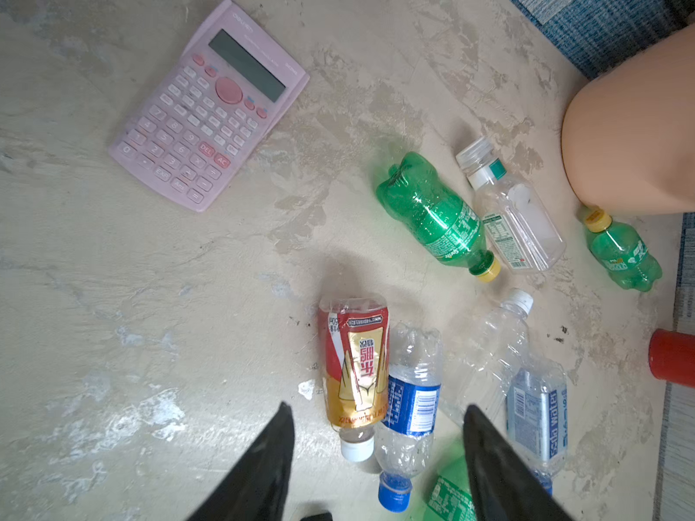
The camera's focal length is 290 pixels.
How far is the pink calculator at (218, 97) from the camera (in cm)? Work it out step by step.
Physical size ~ 15.3 cm
Edge pixels: (149, 186), (268, 35)
Size in pixels = sqrt((268 - 149)**2 + (186 - 35)**2) = 192 px
Distance = focal length * physical size / size in pixels = 290 * 15.3 / 192 = 23.1 cm
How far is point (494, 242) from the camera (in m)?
0.364
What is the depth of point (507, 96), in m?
0.406
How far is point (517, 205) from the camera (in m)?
0.328
